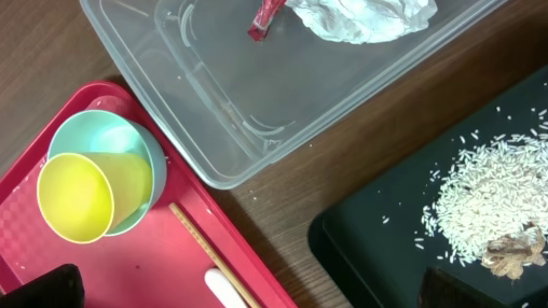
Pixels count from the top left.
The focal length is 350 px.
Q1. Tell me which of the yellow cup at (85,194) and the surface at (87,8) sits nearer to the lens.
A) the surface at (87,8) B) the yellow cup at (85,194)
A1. A) the surface at (87,8)

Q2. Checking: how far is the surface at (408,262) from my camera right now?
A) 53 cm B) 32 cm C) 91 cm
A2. B) 32 cm

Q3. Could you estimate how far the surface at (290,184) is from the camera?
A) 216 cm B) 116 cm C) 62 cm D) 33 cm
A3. D) 33 cm

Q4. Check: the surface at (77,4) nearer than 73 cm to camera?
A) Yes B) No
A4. A) Yes

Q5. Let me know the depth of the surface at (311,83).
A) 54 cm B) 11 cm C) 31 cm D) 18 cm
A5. C) 31 cm

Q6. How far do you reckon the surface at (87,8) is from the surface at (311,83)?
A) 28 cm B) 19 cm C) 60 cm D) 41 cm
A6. B) 19 cm

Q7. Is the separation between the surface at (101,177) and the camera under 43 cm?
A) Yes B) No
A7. A) Yes

